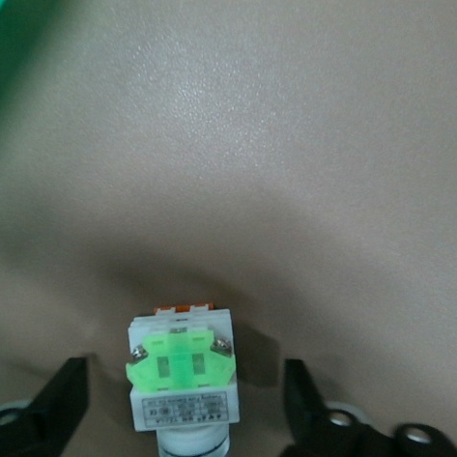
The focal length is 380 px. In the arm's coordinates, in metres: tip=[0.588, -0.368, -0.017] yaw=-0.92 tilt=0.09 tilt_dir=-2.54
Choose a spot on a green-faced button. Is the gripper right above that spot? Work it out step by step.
Green-faced button: pixel (182, 378)
Spot straight below the gripper: (186, 370)
Gap right in the image ≈ 0.001 m
Gap up in the image ≈ 0.013 m (measured parallel to the ground, though from here the point appears below the landing spot)
Image right, in the arm's axes = (cos(yaw), sin(yaw)) = (cos(-0.92), sin(-0.92)) = (0.606, -0.796)
Image up, in the arm's axes = (-sin(yaw), cos(yaw)) = (0.796, 0.606)
Move = gap right × image right + gap up × image up = 0.001 × (0.606, -0.796) + 0.013 × (0.796, 0.606) = (0.011, 0.007) m
Goal = tip + move = (0.588, -0.368) + (0.011, 0.007) = (0.599, -0.361) m
Distance to move = √(0.011² + 0.007²) = 0.013 m
Lined up (within 0.02 m)? 0.013 < 0.02, so yes
